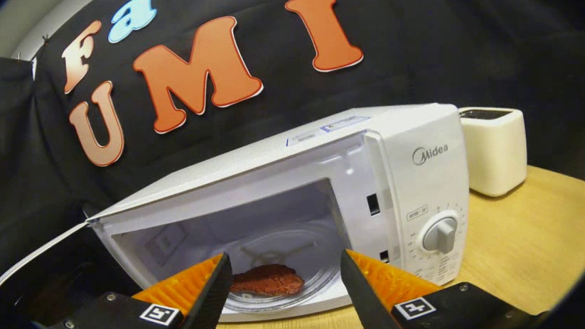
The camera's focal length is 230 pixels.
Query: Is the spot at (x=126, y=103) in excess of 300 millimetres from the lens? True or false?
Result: true
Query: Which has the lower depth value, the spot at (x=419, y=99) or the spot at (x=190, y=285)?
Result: the spot at (x=190, y=285)
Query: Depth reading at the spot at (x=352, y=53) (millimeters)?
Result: about 563 millimetres
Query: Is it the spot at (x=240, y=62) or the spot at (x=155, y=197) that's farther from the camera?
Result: the spot at (x=240, y=62)
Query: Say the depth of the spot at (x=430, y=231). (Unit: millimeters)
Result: about 157 millimetres
